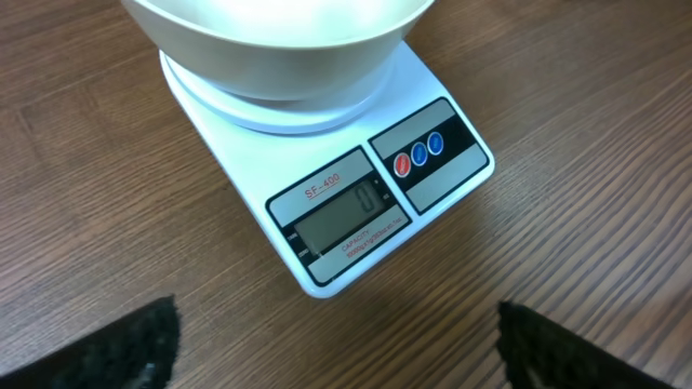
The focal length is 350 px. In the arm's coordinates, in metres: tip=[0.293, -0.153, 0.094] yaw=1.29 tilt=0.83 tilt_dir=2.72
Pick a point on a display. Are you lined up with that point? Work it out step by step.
Display: at (357, 204)
Spot straight below the gripper: (314, 323)
Gap right in the picture ≈ 0.021 m
Gap up in the picture ≈ 0.064 m
Picture right, in the arm's axes = (cos(yaw), sin(yaw)) = (cos(1.29), sin(1.29)) = (0.277, 0.961)
Picture up, in the arm's axes = (-sin(yaw), cos(yaw)) = (-0.961, 0.277)
Move = gap right · picture right + gap up · picture up = 0.021 · (0.277, 0.961) + 0.064 · (-0.961, 0.277) = (-0.056, 0.038) m
Target = tip + move = (0.293, -0.153) + (-0.056, 0.038) = (0.237, -0.115) m
Length of the move = √((-0.056)² + 0.038²) = 0.068 m
Lined up (within 0.02 m)? 0.068 ≥ 0.02, so no
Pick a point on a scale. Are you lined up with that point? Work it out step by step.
Scale: at (351, 163)
Spot straight below the gripper: (314, 323)
Gap right in the picture ≈ 0.017 m
Gap up in the picture ≈ 0.089 m
Picture right, in the arm's axes = (cos(yaw), sin(yaw)) = (cos(1.29), sin(1.29)) = (0.277, 0.961)
Picture up, in the arm's axes = (-sin(yaw), cos(yaw)) = (-0.961, 0.277)
Move = gap right · picture right + gap up · picture up = 0.017 · (0.277, 0.961) + 0.089 · (-0.961, 0.277) = (-0.081, 0.041) m
Target = tip + move = (0.293, -0.153) + (-0.081, 0.041) = (0.212, -0.112) m
Length of the move = √((-0.081)² + 0.041²) = 0.091 m
Lined up (within 0.02 m)? 0.091 ≥ 0.02, so no
